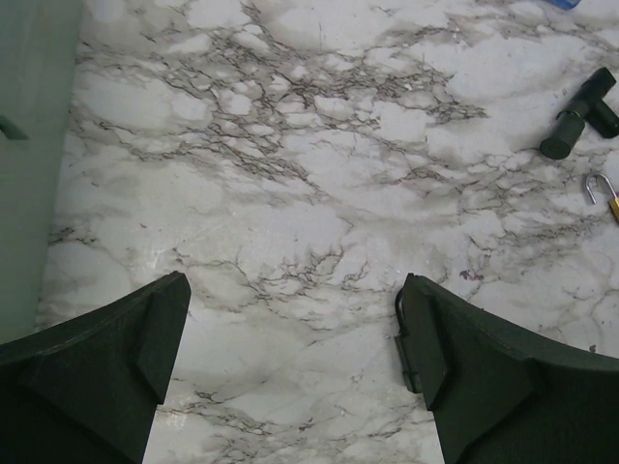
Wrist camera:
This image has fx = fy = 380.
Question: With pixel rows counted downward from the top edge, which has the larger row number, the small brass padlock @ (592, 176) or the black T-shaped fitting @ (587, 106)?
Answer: the small brass padlock

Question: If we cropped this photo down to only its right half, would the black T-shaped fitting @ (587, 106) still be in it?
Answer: yes

